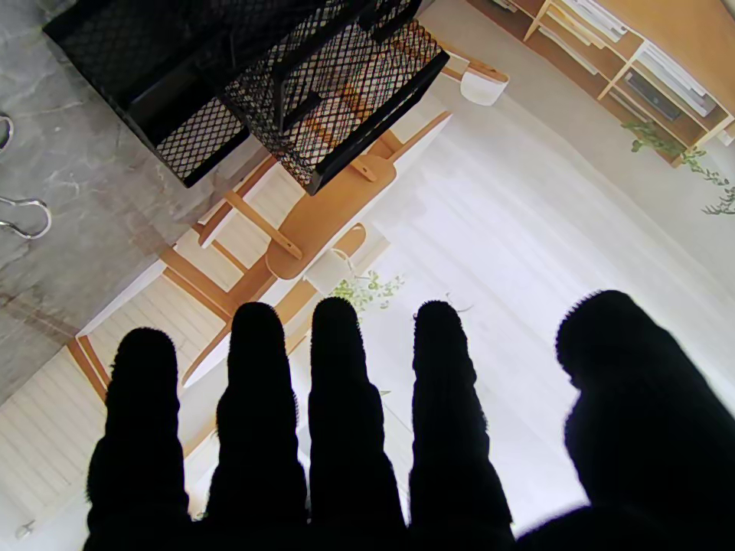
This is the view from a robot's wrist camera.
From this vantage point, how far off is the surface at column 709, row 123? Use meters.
0.479 m
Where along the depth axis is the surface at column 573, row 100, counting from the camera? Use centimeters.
48.3 cm
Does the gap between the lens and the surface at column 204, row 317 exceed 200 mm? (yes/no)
Yes
